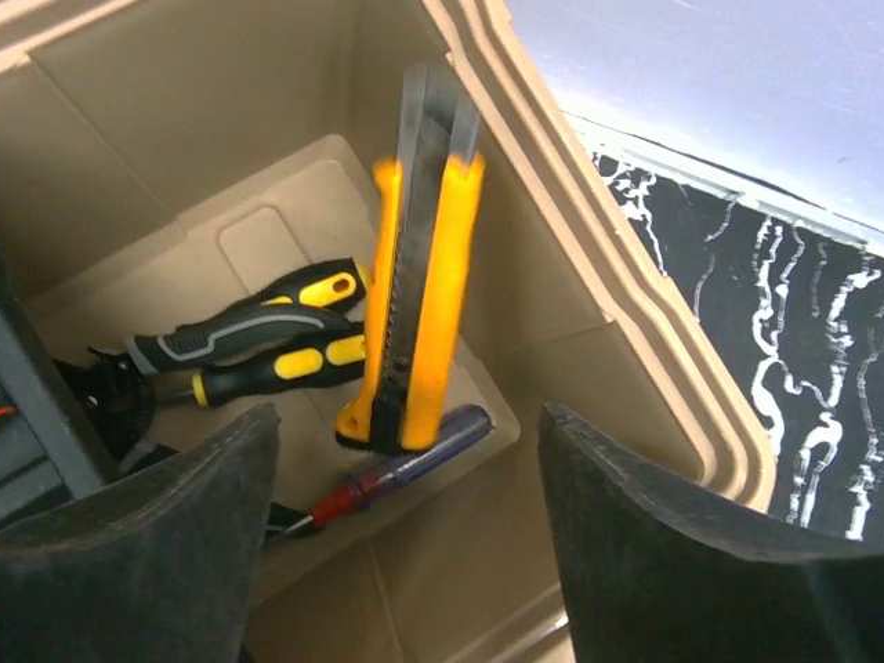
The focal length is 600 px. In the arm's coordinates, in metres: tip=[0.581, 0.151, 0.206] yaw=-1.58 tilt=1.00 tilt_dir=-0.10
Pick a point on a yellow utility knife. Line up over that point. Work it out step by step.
Yellow utility knife: at (423, 276)
Spot straight below the gripper: (362, 411)
Gap right in the image ≈ 0.012 m
Gap up in the image ≈ 0.045 m
Image right, in the arm's axes = (cos(yaw), sin(yaw)) = (cos(-1.58), sin(-1.58)) = (-0.009, -1.000)
Image up, in the arm's axes = (-sin(yaw), cos(yaw)) = (1.000, -0.009)
Move = gap right × image right + gap up × image up = 0.012 × (-0.009, -1.000) + 0.045 × (1.000, -0.009) = (0.045, -0.012) m
New position = tip + move = (0.581, 0.151) + (0.045, -0.012) = (0.626, 0.139) m
Length of the move = √(0.045² + (-0.012)²) = 0.047 m
Already lined up (within 0.02 m)? 0.047 ≥ 0.02, so no
